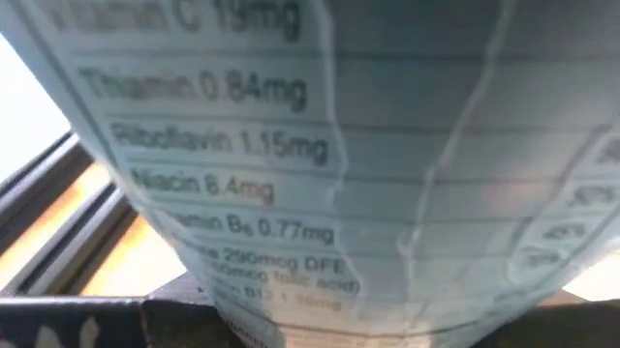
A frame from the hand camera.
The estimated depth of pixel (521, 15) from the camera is 3.5 cm.
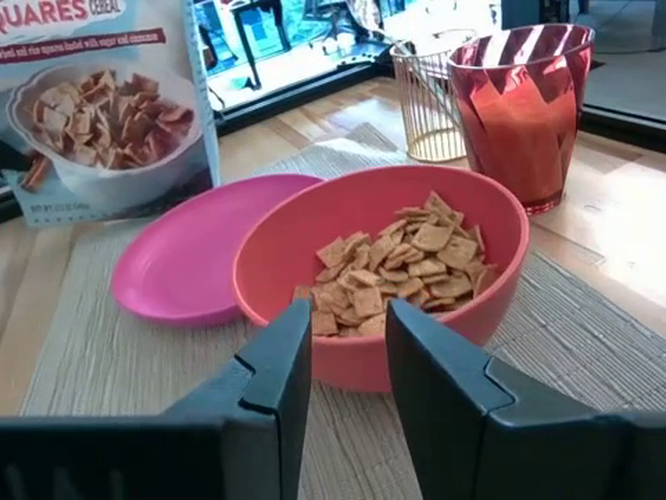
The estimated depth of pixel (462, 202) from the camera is 25.6 cm.
